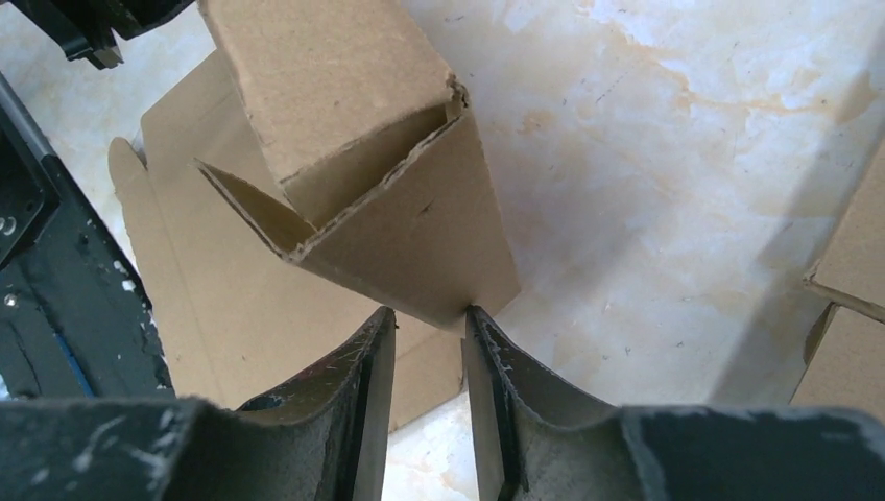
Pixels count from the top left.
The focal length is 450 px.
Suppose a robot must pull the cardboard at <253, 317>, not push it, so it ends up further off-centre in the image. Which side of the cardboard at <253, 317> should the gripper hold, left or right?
left
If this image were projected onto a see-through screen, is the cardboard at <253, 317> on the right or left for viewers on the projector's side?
left
